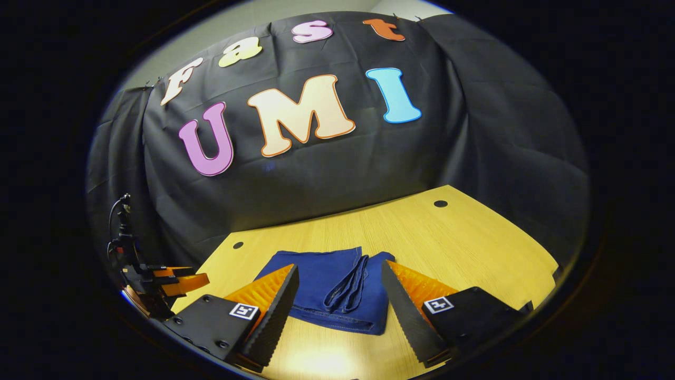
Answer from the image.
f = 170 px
Identify whichever of the table at x=474, y=248 and pixel x=256, y=256 lies farther from the camera. Answer in JSON. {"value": "pixel x=256, y=256"}
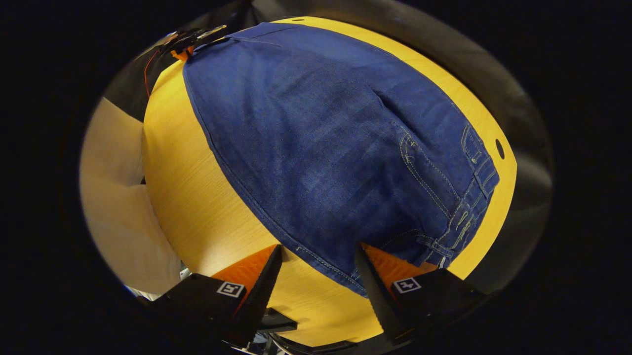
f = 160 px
Identify whichever of pixel x=266, y=252 and pixel x=309, y=71 lies farther from the camera. Answer in JSON. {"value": "pixel x=309, y=71"}
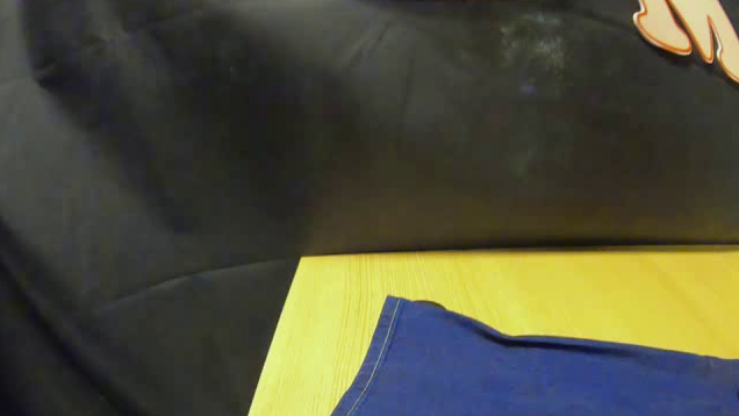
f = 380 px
Identify whichever of pixel x=420, y=30 and pixel x=430, y=198 lies farther from the camera. Answer in JSON. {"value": "pixel x=430, y=198"}
